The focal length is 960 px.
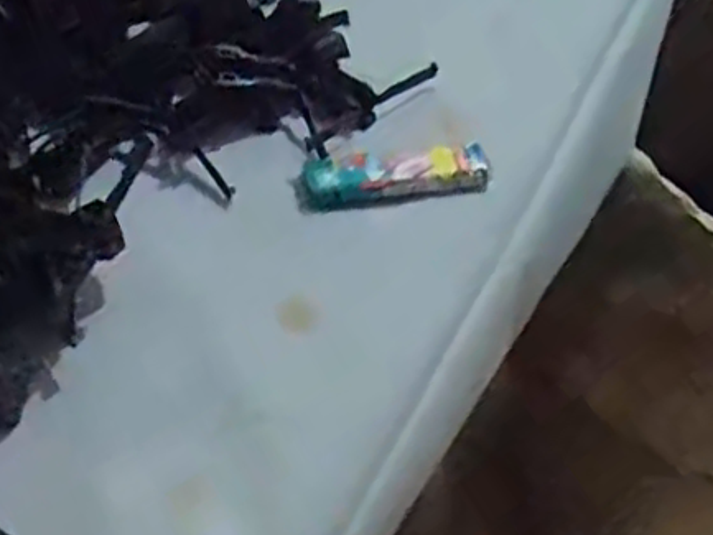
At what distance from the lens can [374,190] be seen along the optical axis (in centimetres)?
40.8

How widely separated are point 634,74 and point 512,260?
167 millimetres

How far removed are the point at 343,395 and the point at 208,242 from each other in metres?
0.090

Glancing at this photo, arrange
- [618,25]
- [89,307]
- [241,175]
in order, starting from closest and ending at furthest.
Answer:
[89,307] < [241,175] < [618,25]

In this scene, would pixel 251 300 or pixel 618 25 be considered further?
pixel 618 25

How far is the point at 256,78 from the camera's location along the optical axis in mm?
434

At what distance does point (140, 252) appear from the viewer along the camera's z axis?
0.391m

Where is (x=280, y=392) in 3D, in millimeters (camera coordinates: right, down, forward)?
(-28, 47, 356)

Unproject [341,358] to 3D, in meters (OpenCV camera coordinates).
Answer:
(-0.006, 0.035, 0.364)

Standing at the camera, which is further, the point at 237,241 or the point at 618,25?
the point at 618,25

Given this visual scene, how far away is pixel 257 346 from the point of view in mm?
367

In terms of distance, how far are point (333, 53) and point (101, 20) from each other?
4.17 inches

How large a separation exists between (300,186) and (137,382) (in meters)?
0.113

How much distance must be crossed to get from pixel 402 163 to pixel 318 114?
0.051m

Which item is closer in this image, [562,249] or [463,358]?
[463,358]

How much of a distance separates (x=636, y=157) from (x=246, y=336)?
253mm

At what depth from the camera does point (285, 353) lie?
0.365 meters

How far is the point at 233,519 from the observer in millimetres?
328

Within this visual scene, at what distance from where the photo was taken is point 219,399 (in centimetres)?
35.5

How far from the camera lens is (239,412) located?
1.155 feet

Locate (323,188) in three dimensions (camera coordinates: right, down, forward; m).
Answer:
(-0.014, -0.033, 0.407)

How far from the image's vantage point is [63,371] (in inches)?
14.07

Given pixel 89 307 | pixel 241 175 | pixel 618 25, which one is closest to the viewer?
pixel 89 307
